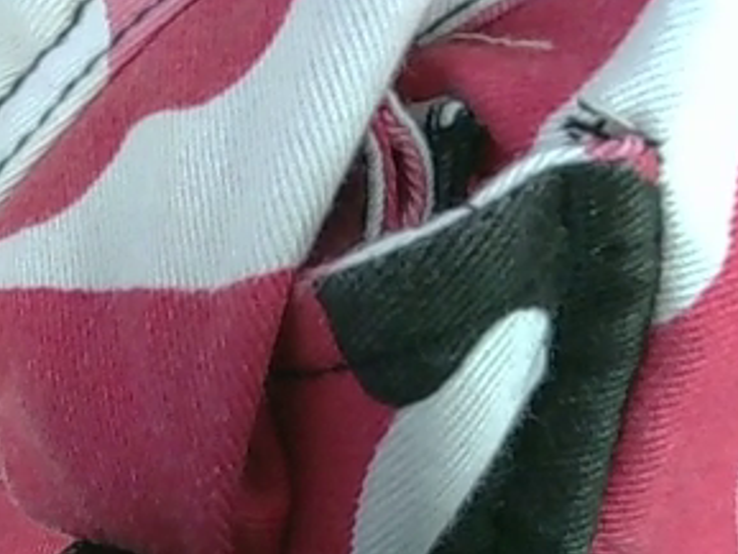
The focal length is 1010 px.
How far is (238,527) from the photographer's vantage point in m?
0.082

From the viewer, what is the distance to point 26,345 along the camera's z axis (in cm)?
9.1

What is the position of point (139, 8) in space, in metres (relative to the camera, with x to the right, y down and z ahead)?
(-0.023, -0.027, 0.101)

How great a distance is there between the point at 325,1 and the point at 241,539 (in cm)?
4.6

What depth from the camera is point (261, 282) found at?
3.14 inches

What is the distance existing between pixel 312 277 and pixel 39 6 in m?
0.048

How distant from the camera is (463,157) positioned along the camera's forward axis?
8.9cm

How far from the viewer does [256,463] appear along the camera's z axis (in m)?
0.084

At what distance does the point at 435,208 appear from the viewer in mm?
88

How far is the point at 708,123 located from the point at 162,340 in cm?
4.7

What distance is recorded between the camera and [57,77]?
0.102 m

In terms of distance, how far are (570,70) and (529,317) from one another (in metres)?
0.022

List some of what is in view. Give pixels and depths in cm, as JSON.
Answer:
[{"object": "pink camouflage cloth", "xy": [256, 208], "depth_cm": 8.2}]

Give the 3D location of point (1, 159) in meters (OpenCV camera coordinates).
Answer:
(-0.038, -0.012, 0.103)

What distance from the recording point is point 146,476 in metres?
0.084

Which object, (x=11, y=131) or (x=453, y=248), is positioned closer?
(x=453, y=248)
